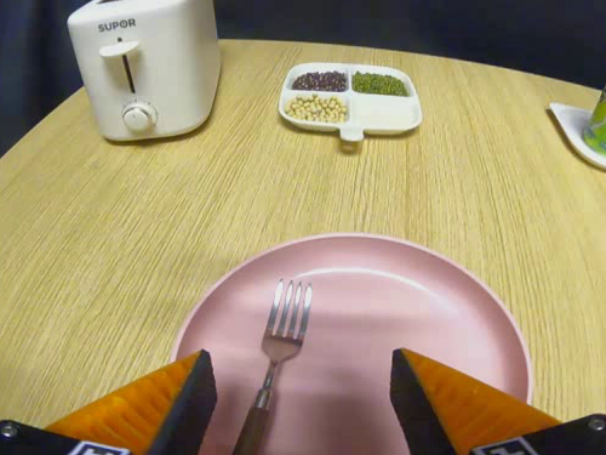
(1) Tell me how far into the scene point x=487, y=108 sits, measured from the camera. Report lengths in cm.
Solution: 45.1 centimetres
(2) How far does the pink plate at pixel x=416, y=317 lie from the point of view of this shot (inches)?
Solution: 9.4 inches
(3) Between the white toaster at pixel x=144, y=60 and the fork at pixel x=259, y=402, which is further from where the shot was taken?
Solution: the white toaster
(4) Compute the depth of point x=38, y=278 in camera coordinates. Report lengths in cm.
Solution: 25.6 centimetres
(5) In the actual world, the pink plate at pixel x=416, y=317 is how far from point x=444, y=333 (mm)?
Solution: 22 millimetres
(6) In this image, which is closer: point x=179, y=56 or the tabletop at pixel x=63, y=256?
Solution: the tabletop at pixel x=63, y=256
